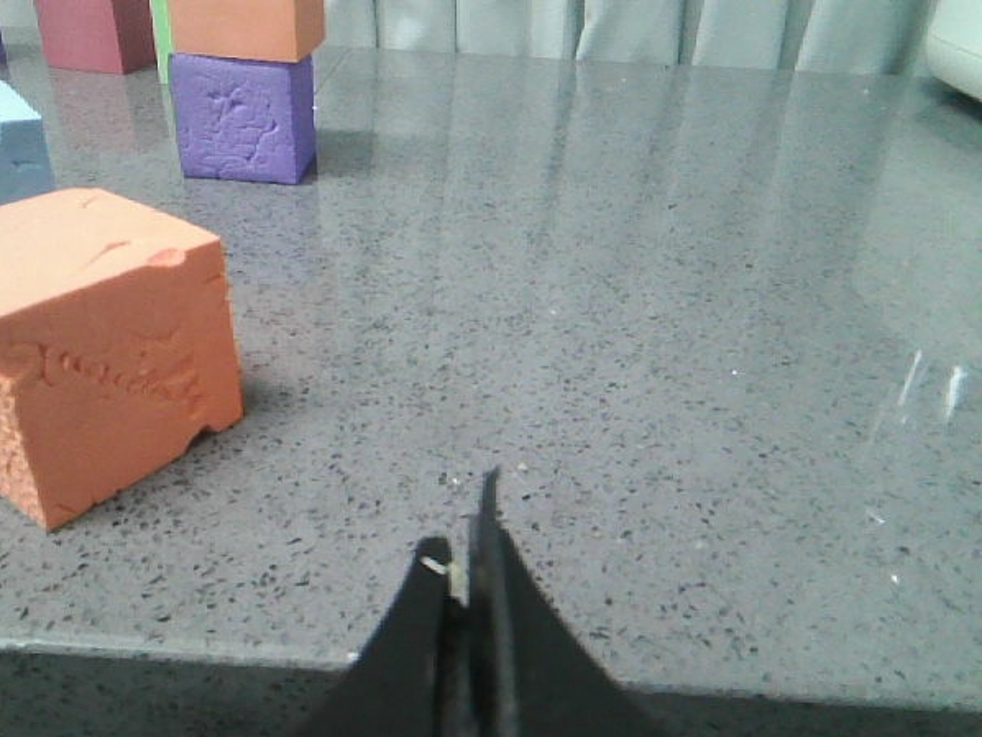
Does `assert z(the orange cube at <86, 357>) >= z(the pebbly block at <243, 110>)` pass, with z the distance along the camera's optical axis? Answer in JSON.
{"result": "no"}
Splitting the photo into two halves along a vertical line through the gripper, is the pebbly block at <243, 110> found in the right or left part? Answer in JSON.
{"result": "left"}
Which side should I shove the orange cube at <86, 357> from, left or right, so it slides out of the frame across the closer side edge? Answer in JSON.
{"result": "right"}
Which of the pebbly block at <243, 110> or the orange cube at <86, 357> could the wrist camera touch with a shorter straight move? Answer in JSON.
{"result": "the orange cube"}
